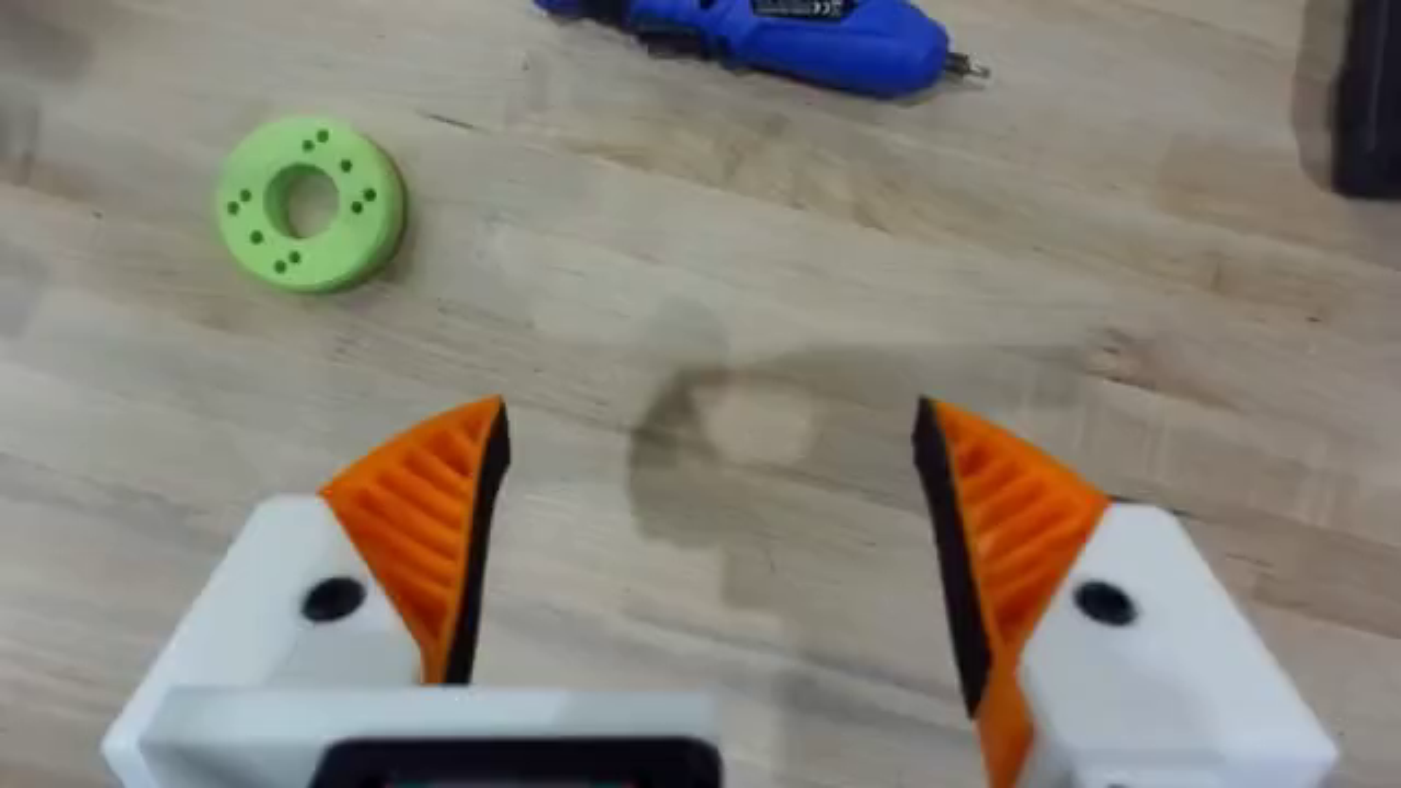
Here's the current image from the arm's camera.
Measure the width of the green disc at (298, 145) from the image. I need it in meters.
0.092
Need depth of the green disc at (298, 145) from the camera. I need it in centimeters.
40.2
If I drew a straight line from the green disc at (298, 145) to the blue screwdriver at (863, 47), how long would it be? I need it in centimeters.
28.3
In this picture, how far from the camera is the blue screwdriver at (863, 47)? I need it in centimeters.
38.0
